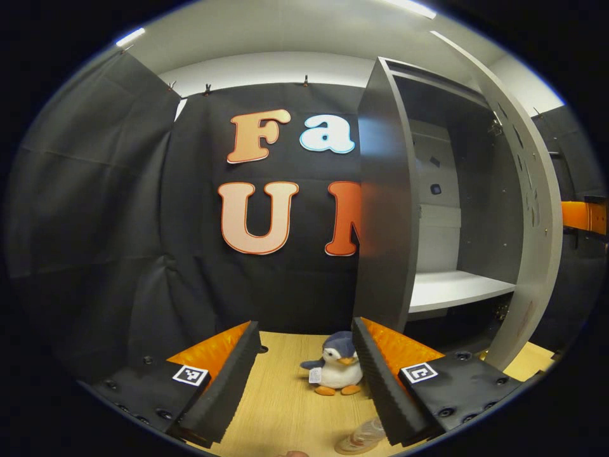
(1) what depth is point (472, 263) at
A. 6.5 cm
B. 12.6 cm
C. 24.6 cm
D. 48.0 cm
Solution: D. 48.0 cm
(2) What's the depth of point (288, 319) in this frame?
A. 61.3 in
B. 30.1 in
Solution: B. 30.1 in
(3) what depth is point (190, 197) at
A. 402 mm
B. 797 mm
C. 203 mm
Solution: B. 797 mm
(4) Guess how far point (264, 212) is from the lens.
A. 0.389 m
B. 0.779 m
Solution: B. 0.779 m
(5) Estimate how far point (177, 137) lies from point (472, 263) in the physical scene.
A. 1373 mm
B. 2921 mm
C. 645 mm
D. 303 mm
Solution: A. 1373 mm
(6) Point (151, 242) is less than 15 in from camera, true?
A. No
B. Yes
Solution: A. No
